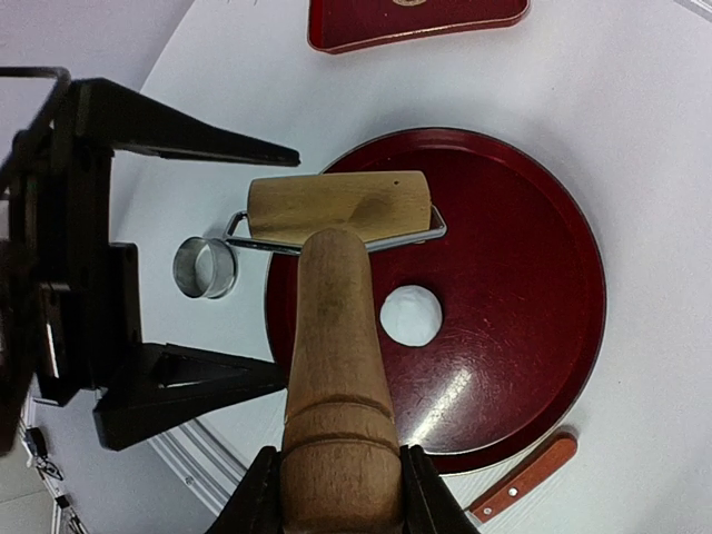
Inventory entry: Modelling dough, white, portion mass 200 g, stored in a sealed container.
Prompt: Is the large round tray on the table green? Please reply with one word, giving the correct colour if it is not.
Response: Red

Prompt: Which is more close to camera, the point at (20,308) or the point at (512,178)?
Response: Looks like the point at (20,308).

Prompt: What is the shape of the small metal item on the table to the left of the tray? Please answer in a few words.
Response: A short, open cylinder

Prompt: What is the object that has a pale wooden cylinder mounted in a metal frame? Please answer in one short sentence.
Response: It is a wooden hand-held roller.

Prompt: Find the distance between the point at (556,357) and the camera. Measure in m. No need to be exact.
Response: It's about 0.28 metres away.

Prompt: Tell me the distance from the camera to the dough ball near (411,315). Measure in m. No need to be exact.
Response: I'd estimate 0.30 metres.

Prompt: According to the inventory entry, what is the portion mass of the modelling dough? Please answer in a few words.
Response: 200 g

